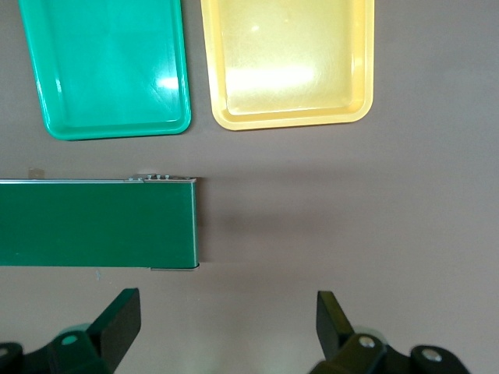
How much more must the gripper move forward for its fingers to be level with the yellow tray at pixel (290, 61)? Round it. 0.37 m
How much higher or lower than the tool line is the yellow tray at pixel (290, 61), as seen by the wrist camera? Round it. Up by 0.23 m
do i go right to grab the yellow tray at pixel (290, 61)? Yes
